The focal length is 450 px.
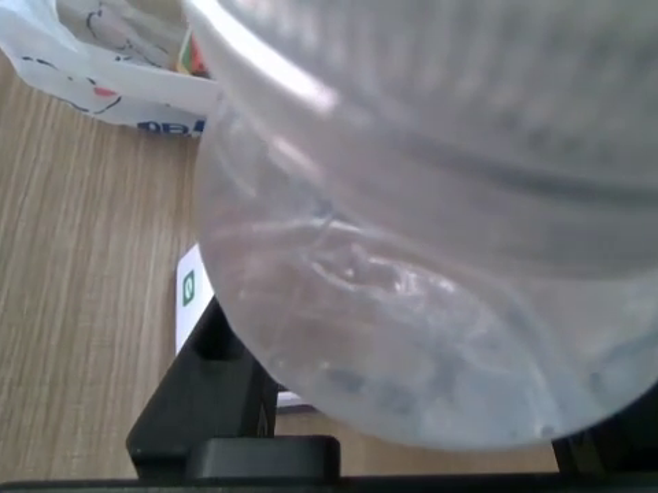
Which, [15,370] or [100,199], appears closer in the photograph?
[15,370]

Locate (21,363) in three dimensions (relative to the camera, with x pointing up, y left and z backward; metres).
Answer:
(-0.058, 0.153, -0.231)

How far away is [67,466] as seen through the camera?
0.732 ft

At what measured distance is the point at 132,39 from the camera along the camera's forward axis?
1.124 ft

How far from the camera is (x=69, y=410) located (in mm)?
233

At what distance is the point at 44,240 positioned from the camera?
0.856 ft

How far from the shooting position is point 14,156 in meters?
0.272

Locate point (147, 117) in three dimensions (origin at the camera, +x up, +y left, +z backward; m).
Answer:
(0.088, 0.122, -0.310)

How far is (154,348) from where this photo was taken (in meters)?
0.267

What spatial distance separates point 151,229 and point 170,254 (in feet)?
0.067

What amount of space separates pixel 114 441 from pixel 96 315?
6.9cm

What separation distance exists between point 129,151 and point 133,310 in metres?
0.113

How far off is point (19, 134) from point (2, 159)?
0.068ft

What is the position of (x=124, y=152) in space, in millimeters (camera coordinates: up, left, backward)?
(64, 138, -311)

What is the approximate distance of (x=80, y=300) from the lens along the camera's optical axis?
257 millimetres

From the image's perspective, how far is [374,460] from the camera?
11.35 inches

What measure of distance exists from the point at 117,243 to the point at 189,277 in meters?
0.054

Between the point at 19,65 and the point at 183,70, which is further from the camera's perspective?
the point at 183,70

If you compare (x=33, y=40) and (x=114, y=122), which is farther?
(x=114, y=122)

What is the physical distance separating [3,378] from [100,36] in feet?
0.783

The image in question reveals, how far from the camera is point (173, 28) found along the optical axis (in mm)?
365
